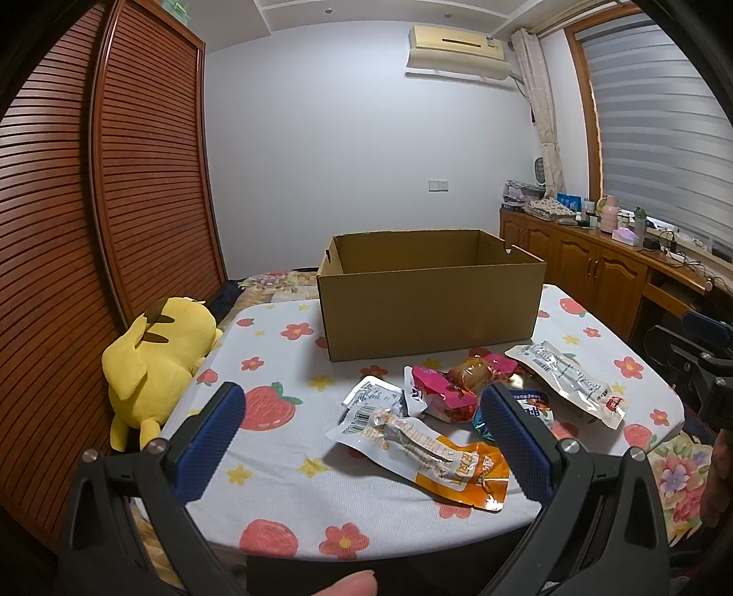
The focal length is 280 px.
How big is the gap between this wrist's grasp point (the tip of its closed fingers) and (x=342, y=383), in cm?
21.1

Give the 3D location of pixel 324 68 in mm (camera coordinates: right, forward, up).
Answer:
(-314, 1621, 1845)

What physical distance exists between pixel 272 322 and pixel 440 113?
2.214m

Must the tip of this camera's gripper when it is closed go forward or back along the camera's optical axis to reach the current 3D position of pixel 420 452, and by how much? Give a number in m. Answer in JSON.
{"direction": "forward", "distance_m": 0.078}

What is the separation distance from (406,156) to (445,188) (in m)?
0.420

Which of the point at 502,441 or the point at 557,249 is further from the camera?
the point at 557,249

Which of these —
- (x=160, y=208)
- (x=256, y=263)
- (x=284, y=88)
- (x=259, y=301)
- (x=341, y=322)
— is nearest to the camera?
(x=341, y=322)

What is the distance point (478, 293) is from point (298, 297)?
103.1 cm

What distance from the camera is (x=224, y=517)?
164 millimetres

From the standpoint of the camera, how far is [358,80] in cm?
169.0

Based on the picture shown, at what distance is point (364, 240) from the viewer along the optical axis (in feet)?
1.744

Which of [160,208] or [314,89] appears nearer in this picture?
[160,208]

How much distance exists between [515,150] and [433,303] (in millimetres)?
2471

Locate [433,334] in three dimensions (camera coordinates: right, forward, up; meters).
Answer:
(0.090, 0.359, -0.040)

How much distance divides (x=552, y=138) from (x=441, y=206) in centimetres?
115.6

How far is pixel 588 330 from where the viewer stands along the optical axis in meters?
0.369

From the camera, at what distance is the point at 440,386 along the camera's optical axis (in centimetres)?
26.2

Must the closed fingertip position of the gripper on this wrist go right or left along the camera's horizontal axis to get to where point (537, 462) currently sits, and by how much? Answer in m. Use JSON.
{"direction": "right", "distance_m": 0.050}

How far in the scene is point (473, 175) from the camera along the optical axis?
2.074 meters

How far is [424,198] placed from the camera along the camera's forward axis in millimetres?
2148

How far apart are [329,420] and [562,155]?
247.2cm

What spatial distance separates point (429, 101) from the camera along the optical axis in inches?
70.40

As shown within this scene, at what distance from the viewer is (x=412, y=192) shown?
2120 mm

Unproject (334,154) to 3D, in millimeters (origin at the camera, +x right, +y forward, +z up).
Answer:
(-234, 1950, 1152)

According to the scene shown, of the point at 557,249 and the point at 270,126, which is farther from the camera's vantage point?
the point at 270,126

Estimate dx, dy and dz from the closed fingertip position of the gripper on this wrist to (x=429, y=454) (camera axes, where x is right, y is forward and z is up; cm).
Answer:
(5.4, 7.4, -8.9)

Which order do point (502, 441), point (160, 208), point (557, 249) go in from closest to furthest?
point (502, 441) → point (160, 208) → point (557, 249)
